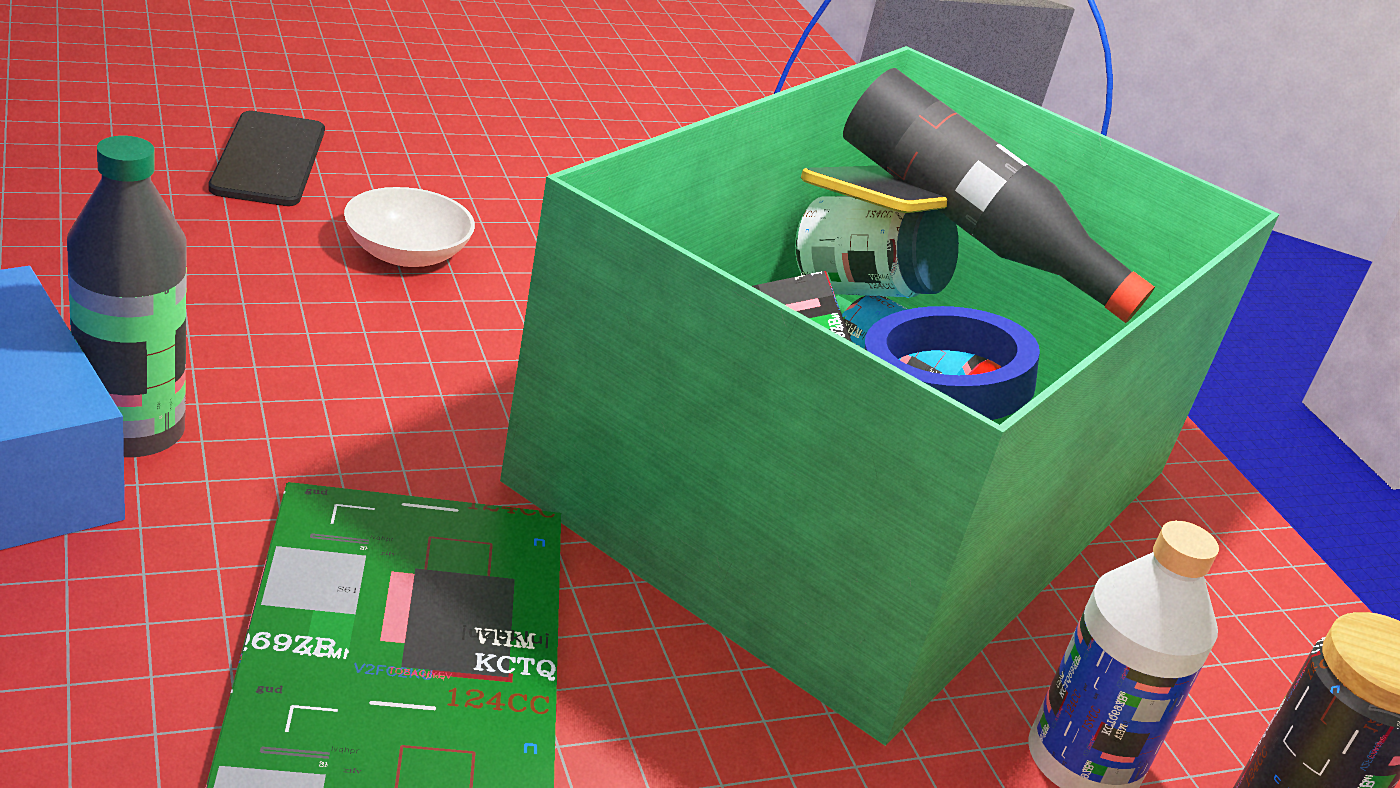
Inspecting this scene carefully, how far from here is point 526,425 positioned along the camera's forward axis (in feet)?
3.11

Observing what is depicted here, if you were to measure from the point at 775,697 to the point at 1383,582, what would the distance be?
7.010 feet

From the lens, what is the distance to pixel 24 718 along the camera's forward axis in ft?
2.49

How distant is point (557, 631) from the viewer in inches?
34.19

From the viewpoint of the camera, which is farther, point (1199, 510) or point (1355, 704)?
point (1199, 510)

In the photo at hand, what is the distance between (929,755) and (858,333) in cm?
34.3

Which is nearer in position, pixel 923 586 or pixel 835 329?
pixel 923 586

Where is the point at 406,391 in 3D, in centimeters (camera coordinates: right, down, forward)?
(-20.0, -0.2, 104.4)

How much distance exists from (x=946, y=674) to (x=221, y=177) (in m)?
0.70

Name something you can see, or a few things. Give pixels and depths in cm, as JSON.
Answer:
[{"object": "jar", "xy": [876, 248], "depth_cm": 106.3}, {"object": "bottle", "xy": [1129, 665], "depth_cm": 80.0}]

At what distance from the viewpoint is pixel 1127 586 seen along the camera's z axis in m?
0.80

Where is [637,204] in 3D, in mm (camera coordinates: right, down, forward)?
(-39, -117, 947)

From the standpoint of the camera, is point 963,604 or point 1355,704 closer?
point 1355,704

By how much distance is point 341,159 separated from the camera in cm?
129.8

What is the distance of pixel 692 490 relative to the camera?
0.88 metres

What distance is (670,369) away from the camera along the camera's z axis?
857 millimetres

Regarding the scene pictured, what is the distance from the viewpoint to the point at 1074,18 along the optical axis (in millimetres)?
3738

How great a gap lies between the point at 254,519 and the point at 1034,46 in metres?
3.18
